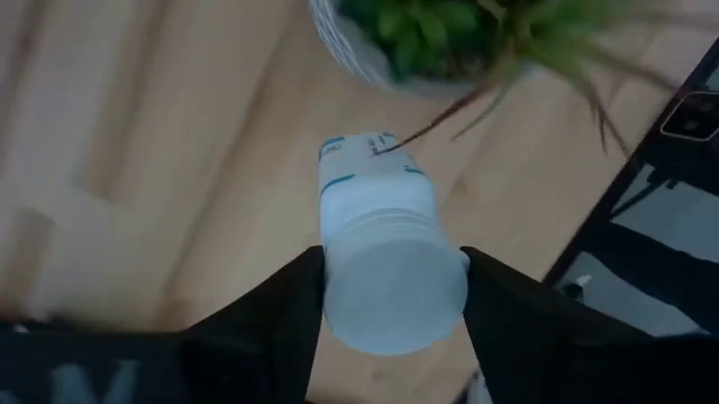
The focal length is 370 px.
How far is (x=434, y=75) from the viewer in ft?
0.536

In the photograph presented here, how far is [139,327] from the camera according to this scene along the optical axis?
320mm

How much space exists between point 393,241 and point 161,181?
0.254m

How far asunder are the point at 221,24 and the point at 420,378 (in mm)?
389

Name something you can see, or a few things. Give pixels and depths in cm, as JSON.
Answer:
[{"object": "white medicine bottle", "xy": [387, 264], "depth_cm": 9.4}]

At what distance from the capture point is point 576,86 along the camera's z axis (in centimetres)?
32.2

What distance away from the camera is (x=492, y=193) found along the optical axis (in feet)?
1.120

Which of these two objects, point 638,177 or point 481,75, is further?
point 638,177

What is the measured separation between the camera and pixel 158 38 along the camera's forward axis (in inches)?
9.94

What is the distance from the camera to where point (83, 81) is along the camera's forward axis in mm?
253

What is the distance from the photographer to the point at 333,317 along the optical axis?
97 mm

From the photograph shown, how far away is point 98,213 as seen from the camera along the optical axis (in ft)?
0.929

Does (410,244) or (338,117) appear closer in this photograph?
(410,244)

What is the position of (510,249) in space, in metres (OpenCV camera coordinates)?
(0.150, 0.045, 0.366)

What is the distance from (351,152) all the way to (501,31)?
0.267ft

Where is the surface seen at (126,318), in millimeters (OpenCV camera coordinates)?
(-206, 99, 315)

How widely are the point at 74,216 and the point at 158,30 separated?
0.515 feet
